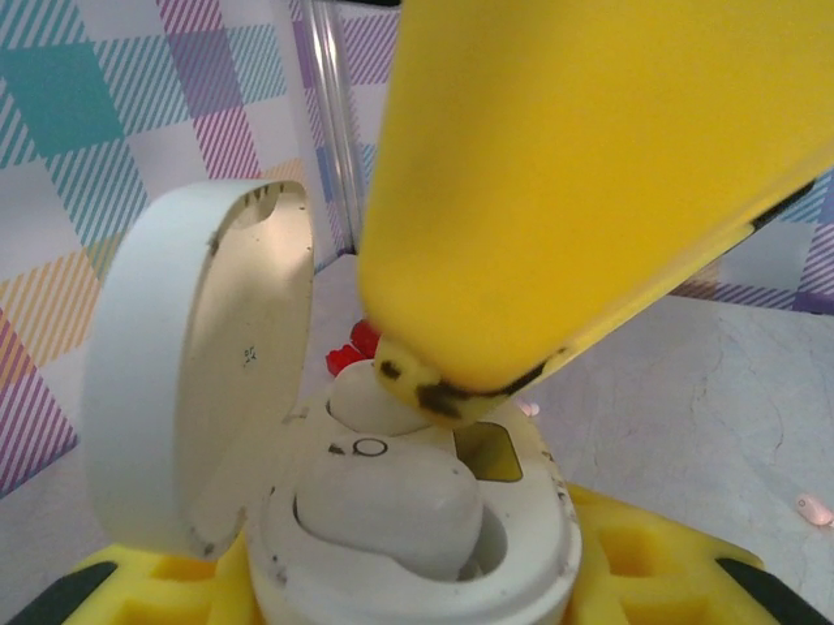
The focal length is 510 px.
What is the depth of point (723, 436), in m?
0.423
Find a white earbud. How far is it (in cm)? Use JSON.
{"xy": [400, 500], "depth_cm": 5.9}
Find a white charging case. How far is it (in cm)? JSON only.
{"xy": [151, 416], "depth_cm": 4.6}
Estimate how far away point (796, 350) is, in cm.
50.9
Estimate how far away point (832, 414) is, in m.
0.431
